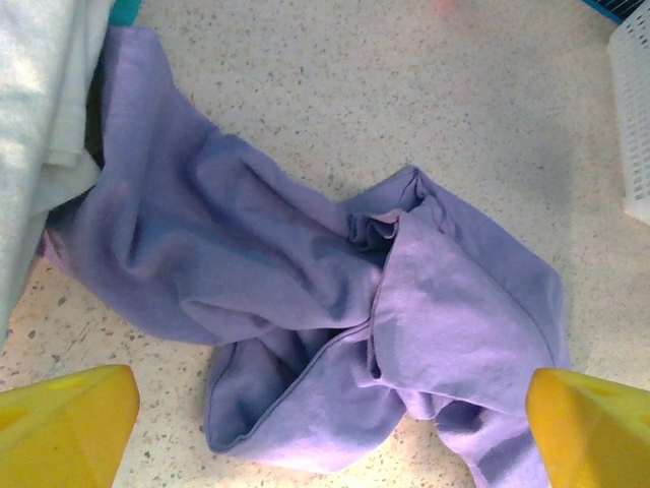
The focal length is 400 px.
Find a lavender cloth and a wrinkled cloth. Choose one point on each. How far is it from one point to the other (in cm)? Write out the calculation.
Lavender cloth: pixel (355, 314), depth ~ 22.2 cm
Wrinkled cloth: pixel (51, 40), depth ~ 15.1 cm
Difference in the image plane ~ 17.0 cm
Depth difference = 22.2 - 15.1 = 7.1 cm
Distance = sqrt(difference in the image plane**2 + depth difference**2) = sqrt(17.0**2 + 7.1**2) = 18.4 cm
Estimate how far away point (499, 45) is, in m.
0.421
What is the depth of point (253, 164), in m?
0.229
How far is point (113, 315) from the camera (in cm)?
20.1
